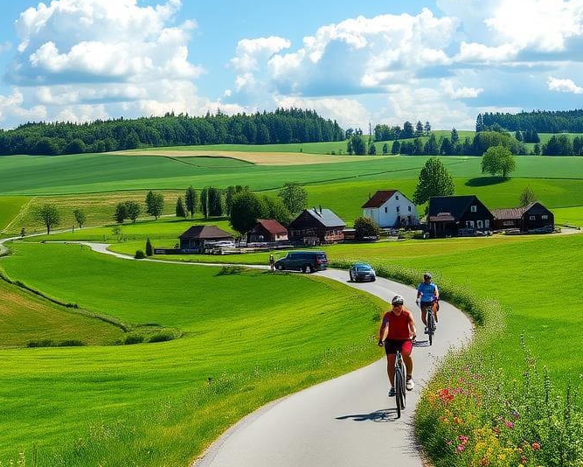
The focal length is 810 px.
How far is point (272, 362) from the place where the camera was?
31524 mm

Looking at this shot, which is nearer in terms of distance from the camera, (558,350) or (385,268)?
(558,350)

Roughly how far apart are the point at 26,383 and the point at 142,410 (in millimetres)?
8938

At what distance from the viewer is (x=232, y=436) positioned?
49.2 feet

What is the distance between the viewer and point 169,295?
6849 cm

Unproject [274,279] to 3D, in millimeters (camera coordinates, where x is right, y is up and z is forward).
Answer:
(-1459, -3821, 67395)

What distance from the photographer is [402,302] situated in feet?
54.9

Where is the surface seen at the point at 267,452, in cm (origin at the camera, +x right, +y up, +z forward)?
(-39, -364, 1348)

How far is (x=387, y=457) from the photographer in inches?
509

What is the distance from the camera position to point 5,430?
2249cm

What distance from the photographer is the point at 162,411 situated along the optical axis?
20.0 metres

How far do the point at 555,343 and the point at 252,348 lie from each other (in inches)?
595

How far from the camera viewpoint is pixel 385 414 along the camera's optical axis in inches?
658

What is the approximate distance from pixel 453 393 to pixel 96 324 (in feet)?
150

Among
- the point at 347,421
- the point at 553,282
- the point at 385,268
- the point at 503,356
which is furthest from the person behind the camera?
the point at 385,268

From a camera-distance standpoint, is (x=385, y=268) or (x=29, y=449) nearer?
(x=29, y=449)

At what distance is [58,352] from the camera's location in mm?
43004

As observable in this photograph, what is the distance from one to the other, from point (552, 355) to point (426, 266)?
4198cm

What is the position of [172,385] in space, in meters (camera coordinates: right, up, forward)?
(-4.18, -5.34, 28.39)

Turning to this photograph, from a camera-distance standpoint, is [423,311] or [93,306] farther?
[93,306]

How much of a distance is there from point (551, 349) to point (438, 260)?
4569cm

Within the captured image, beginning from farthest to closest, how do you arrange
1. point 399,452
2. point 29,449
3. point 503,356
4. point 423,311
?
point 423,311 → point 503,356 → point 29,449 → point 399,452

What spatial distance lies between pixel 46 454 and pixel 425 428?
354 inches
